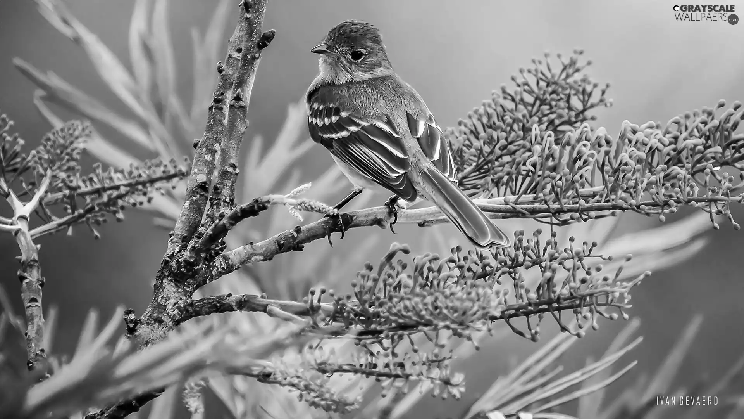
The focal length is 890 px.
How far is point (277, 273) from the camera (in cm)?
59.0
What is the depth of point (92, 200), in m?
0.472
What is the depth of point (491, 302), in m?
0.353
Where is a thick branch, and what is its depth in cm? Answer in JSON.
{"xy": [237, 119], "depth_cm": 43.2}
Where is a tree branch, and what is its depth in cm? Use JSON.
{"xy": [333, 314], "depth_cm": 38.0}
